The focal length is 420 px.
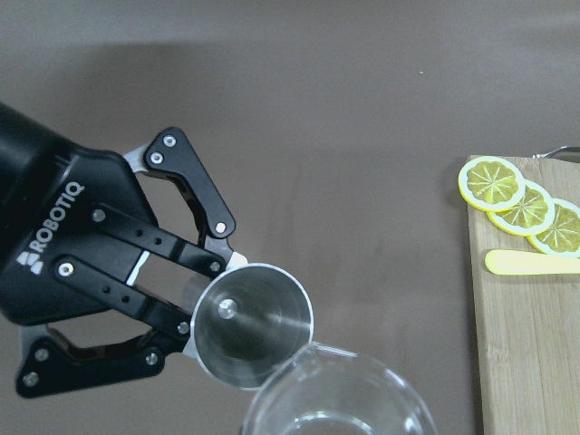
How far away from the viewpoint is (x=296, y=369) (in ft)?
0.40

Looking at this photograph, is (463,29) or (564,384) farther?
(463,29)

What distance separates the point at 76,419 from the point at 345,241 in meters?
0.28

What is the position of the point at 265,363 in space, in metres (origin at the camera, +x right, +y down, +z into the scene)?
(-0.010, 0.059, 0.169)

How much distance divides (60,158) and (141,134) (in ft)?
1.01

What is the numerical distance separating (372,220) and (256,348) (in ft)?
0.83

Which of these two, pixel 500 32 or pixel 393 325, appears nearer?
pixel 393 325

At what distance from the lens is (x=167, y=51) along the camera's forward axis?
506 mm

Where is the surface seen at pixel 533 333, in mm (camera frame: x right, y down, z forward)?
(198, 96, 341)

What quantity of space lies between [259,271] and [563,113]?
0.43 metres

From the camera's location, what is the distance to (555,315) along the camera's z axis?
1.134 feet

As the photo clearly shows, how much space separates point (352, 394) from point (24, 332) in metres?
0.13

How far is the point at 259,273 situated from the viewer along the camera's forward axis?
16.4 centimetres

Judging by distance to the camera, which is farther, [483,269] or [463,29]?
[463,29]

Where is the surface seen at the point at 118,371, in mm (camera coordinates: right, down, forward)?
(-72, 64, 174)

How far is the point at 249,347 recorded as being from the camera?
0.579 ft

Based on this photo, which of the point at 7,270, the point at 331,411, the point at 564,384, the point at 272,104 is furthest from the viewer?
the point at 272,104

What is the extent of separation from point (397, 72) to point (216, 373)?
0.42m

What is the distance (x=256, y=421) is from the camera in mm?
113

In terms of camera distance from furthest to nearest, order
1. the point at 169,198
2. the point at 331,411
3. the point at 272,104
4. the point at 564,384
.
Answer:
1. the point at 272,104
2. the point at 169,198
3. the point at 564,384
4. the point at 331,411

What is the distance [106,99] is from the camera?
483 mm

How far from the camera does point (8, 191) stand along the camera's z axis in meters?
0.15

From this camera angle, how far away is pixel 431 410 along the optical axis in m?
0.34
